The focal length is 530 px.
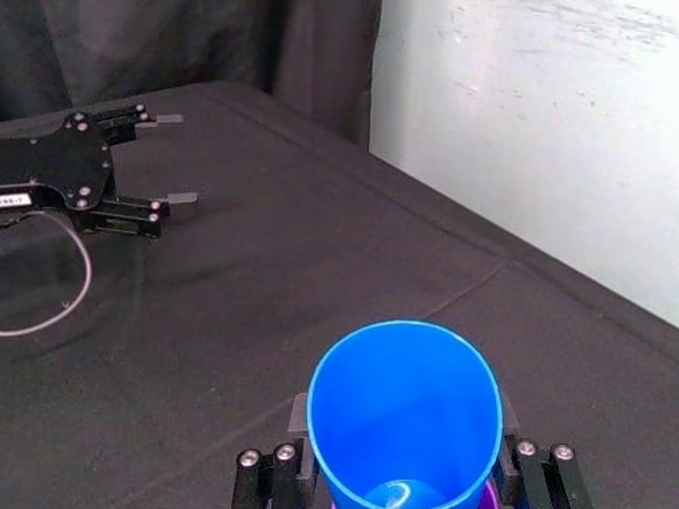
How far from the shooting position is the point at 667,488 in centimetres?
29.0

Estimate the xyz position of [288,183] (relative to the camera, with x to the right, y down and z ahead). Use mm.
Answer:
(-55, -76, 569)

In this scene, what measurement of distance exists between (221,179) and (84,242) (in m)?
0.153

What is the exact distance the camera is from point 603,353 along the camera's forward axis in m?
0.370

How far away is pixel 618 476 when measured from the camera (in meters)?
0.296

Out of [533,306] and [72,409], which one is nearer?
[72,409]

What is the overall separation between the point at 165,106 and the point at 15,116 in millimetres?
196

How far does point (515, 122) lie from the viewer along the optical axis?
75.8cm

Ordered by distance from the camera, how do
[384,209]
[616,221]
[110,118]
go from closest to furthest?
1. [110,118]
2. [384,209]
3. [616,221]

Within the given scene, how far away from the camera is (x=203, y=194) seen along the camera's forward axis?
0.550 m

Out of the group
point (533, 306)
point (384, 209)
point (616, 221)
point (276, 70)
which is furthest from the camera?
point (276, 70)

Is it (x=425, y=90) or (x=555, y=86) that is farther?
(x=425, y=90)

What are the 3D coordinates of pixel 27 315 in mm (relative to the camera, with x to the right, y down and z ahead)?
(-234, 46, 406)

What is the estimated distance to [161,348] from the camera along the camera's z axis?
0.380 meters

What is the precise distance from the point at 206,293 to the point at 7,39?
50.2 cm

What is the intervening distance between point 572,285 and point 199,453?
12.33 inches

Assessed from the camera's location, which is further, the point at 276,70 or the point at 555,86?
the point at 276,70

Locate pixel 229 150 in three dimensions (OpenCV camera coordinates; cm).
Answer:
(-13.0, -12.4, 63.0)

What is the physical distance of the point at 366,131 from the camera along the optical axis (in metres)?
0.841

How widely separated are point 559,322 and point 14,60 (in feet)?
2.375

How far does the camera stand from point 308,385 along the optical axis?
0.353m

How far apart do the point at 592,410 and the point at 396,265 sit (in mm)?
192

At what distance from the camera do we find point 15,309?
0.413 meters
